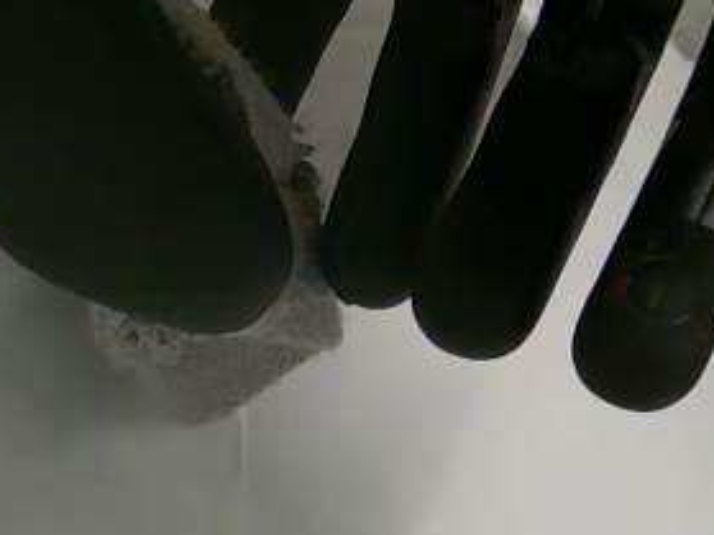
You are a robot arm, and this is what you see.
[request] please estimate depth for point (323, 398)
In inches, please. Format: JSON
[reply] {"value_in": 9.7}
[request] How far off is point (359, 482) from whoever took this picture? In inches, please. Format: JSON
[reply] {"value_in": 9.3}
[request] depth from camera for point (354, 495)
In inches, please. Format: JSON
[reply] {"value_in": 9.1}
[request] How far is point (282, 479) from me, looking through this camera? In inches, please. Format: JSON
[reply] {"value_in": 8.7}
[request] Depth of point (14, 526) from the viewer? In inches, please. Format: JSON
[reply] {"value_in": 6.9}
